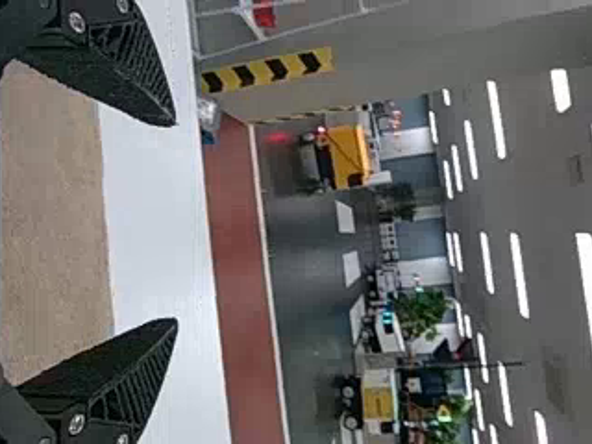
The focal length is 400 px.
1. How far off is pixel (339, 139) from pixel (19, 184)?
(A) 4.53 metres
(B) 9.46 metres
(A) 4.53 metres
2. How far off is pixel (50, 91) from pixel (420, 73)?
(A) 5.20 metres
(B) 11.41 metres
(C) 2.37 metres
(C) 2.37 metres
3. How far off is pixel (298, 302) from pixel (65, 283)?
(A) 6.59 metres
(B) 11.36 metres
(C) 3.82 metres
(C) 3.82 metres
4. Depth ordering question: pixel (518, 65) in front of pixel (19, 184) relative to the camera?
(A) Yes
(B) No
(B) No
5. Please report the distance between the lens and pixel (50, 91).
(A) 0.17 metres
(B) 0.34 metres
(B) 0.34 metres
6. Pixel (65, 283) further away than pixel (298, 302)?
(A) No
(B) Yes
(A) No
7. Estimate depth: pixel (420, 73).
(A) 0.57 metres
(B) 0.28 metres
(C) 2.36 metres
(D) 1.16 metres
(C) 2.36 metres
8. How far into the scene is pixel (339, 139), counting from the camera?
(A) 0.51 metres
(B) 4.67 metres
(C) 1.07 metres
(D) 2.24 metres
(B) 4.67 metres
